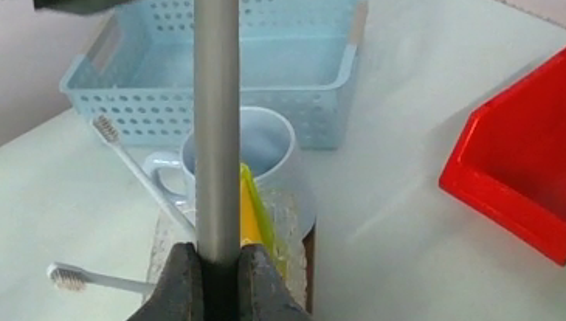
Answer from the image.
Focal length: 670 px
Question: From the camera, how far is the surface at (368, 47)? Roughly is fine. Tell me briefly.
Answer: The surface at (368, 47) appears at a camera distance of 76 centimetres.

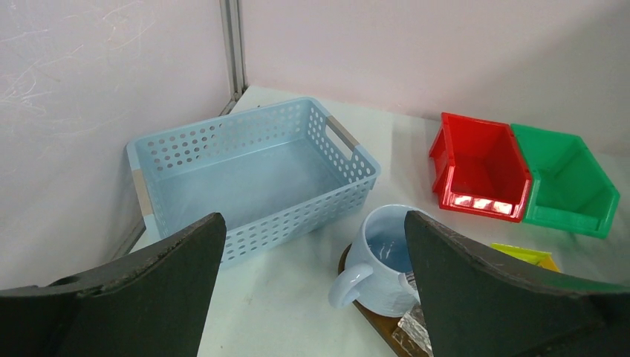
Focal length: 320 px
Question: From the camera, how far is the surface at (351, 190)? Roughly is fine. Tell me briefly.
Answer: The surface at (351, 190) appears at a camera distance of 43 centimetres.

